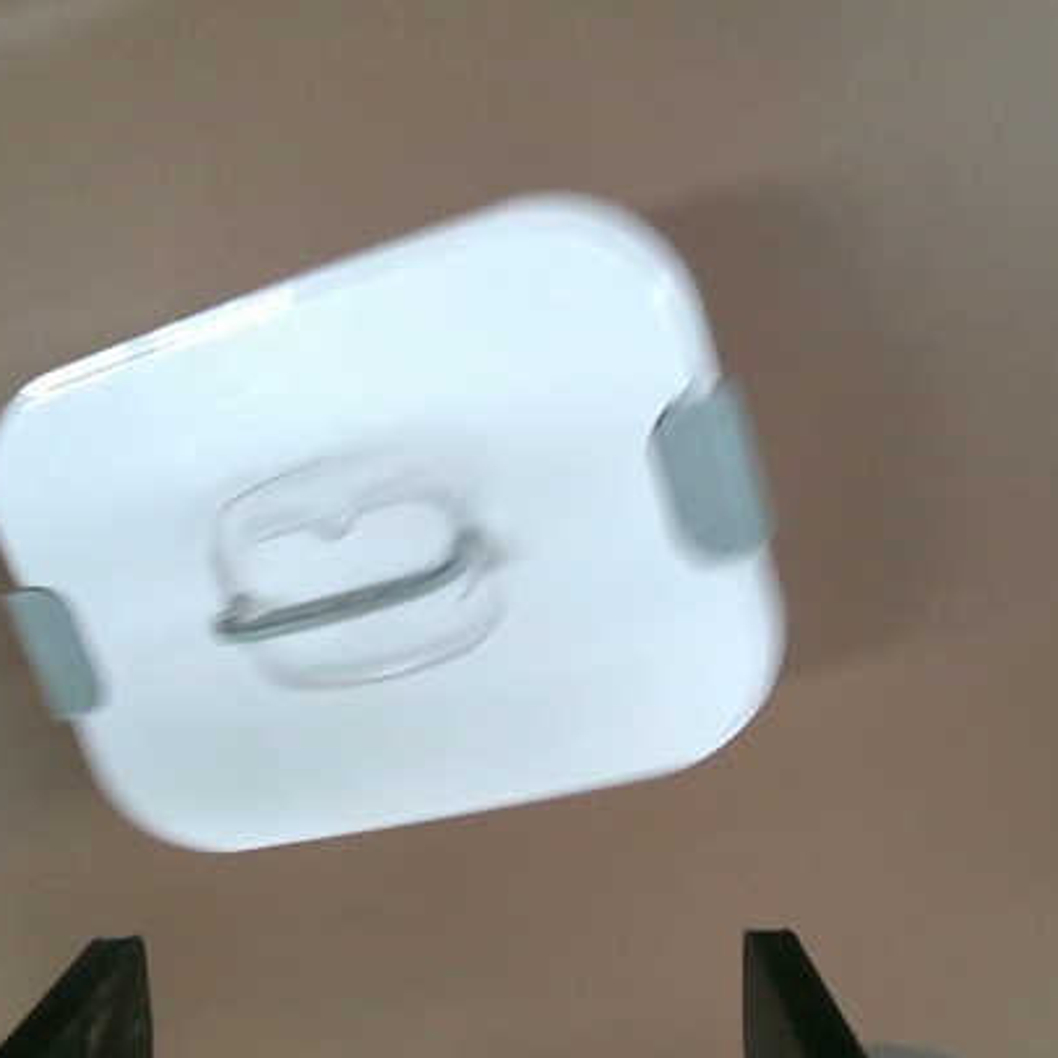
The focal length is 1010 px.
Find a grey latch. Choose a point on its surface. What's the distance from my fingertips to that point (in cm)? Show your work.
Where the fingertips would meet: at (447, 952), depth ~ 16.4 cm
Grey latch: at (702, 439), depth ~ 38.7 cm
Ahead = object depth - fingertip depth = 38.7 - 16.4 = 22.3 cm
Right of the fingertips ~ 8.3 cm
Down from the fingertips ~ -11.6 cm
Total distance = sqrt(ahead**2 + right**2 + down**2) = sqrt(22.3**2 + 8.3**2 + (-11.6)**2) = 26.5 cm
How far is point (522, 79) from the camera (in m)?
0.508
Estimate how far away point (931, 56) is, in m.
0.468
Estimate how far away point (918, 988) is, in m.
0.607
